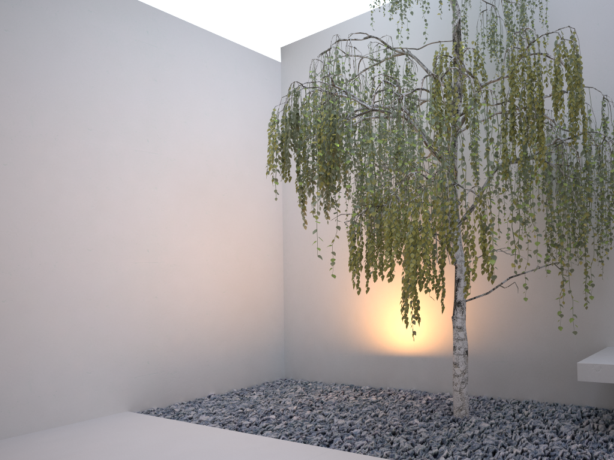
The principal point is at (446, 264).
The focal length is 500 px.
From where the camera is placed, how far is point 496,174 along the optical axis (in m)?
3.87

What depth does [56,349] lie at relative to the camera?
3.43 meters

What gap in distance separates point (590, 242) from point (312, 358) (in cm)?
286

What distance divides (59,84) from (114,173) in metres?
0.67

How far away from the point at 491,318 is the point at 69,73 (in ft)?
11.6

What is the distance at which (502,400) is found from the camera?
3711 millimetres

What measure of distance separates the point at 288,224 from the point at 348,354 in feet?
4.92

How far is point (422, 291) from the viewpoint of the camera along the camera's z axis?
420cm

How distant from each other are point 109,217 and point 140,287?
567 mm

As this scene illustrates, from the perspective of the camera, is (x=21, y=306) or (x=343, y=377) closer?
(x=21, y=306)

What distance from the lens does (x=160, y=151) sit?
4.09 meters

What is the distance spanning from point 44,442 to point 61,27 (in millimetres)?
2803

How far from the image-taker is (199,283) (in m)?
4.33

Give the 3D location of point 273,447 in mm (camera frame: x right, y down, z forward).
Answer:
(-949, 1010, 2777)

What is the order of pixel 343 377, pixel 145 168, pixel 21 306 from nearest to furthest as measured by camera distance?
pixel 21 306 < pixel 145 168 < pixel 343 377

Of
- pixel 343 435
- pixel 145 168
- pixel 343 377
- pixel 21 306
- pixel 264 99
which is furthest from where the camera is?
pixel 264 99

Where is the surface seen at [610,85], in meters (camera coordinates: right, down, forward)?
(1.08, -1.21, 3.43)

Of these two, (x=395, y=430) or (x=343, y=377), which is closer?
(x=395, y=430)

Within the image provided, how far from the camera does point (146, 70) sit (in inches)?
158

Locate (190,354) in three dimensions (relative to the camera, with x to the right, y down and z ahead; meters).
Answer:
(-2.16, 0.76, 4.23)

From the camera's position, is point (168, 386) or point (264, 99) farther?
point (264, 99)

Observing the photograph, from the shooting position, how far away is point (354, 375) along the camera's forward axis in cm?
458

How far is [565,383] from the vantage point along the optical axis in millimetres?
3550
